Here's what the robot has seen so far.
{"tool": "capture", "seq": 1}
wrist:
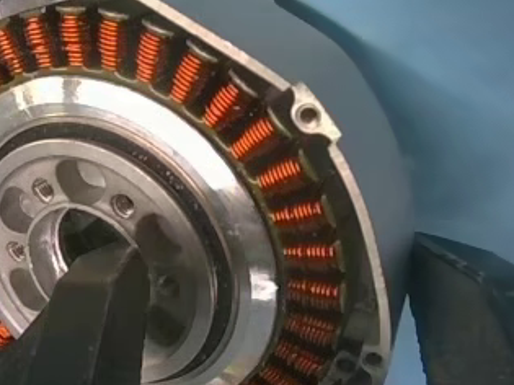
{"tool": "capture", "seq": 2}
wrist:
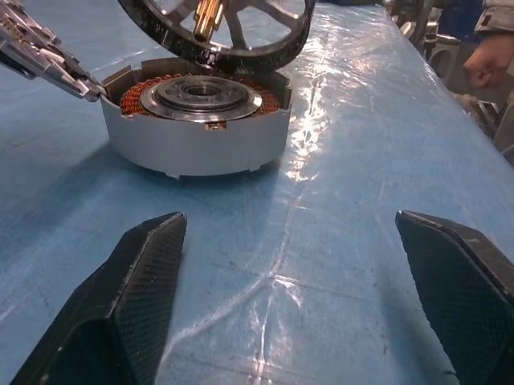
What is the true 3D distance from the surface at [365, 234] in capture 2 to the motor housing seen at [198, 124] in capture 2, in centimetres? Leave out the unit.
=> 7.8
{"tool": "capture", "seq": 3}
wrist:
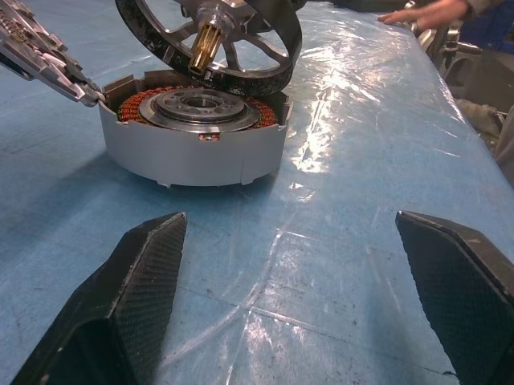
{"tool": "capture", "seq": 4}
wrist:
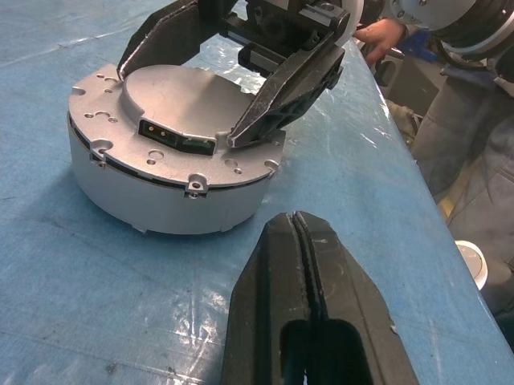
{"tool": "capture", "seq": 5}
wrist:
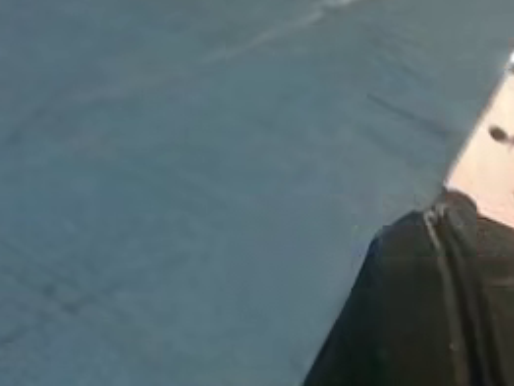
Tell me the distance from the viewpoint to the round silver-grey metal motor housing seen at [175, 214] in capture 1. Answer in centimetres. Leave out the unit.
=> 9.5
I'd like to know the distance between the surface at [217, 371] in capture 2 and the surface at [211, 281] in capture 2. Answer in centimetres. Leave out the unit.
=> 2.8
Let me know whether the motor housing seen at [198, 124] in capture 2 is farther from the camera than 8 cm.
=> yes
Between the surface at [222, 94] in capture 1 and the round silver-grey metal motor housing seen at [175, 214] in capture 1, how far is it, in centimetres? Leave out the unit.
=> 2.0
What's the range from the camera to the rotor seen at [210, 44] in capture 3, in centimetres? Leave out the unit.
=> 14.3
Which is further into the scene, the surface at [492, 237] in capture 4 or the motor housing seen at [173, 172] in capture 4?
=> surface at [492, 237] in capture 4
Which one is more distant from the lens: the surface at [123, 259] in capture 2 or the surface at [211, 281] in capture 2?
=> surface at [211, 281] in capture 2
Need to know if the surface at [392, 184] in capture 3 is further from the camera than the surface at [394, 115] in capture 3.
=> no
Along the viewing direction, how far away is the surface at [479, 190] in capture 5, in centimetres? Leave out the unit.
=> 10.6
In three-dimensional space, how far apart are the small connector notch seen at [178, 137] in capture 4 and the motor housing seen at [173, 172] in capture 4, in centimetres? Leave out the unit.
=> 1.5
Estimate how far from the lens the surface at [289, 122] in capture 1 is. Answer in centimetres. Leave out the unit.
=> 8.8
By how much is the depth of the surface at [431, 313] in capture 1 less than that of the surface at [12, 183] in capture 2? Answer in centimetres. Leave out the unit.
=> 2.5
